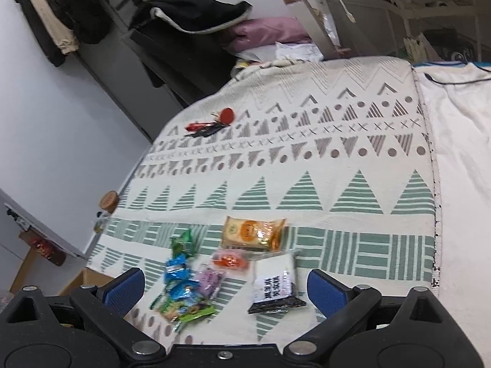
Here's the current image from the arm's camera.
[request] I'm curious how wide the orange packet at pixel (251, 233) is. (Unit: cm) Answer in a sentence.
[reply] The orange packet at pixel (251, 233) is approximately 4.2 centimeters in width.
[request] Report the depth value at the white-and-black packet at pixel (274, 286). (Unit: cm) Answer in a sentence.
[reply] From where the picture was taken, the white-and-black packet at pixel (274, 286) is about 28.6 centimeters away.
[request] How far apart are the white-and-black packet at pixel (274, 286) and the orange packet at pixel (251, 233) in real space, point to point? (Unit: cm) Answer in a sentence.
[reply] The white-and-black packet at pixel (274, 286) and the orange packet at pixel (251, 233) sit about 9.1 centimeters from each other.
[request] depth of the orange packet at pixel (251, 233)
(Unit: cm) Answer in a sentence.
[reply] The distance from the camera to the orange packet at pixel (251, 233) is 35.7 centimeters.
